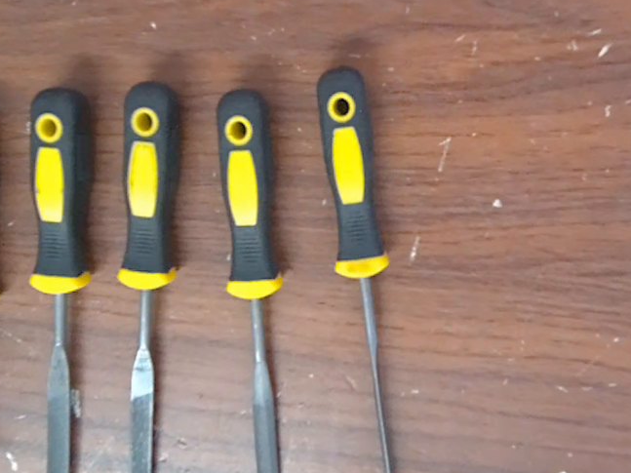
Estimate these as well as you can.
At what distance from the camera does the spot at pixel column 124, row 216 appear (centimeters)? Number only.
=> 22.7
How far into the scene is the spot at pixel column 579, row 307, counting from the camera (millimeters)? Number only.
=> 218
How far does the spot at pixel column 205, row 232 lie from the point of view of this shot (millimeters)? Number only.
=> 225
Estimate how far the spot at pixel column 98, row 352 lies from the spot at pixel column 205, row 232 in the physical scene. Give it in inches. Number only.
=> 2.1
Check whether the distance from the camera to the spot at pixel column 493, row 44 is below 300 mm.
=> yes
